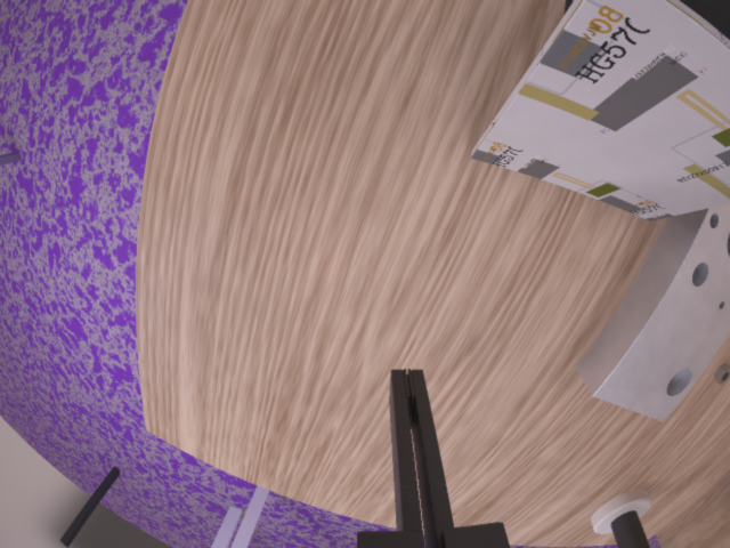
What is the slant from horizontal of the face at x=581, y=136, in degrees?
67
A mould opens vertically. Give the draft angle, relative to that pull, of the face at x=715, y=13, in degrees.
90
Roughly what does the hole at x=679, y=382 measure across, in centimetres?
2.9
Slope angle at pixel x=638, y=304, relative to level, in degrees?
90
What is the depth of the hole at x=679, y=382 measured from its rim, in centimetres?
1.2
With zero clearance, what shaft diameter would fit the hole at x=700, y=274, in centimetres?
1.8
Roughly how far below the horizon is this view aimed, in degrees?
67
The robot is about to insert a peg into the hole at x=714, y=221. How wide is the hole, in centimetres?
1.1
